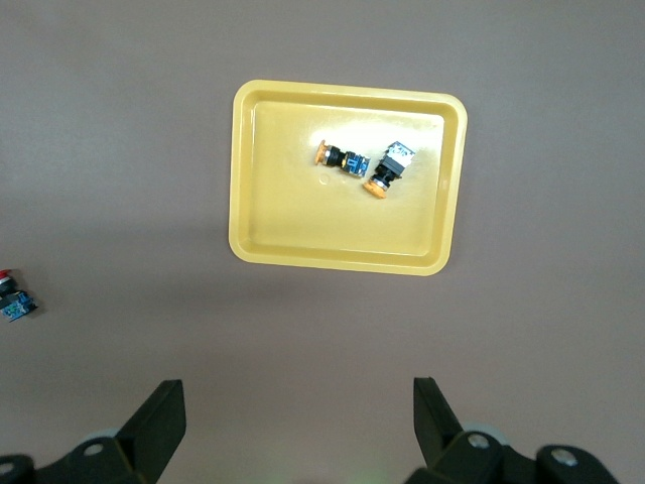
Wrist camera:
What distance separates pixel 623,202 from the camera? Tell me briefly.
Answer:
That's 0.586 m.
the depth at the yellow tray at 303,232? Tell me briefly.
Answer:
Its depth is about 0.609 m.
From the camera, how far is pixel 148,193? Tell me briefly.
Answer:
Looks like 0.603 m.
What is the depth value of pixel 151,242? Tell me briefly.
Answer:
Maybe 0.616 m.
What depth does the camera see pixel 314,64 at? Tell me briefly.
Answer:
0.564 m.
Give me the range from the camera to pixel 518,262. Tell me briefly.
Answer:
0.606 m or so.
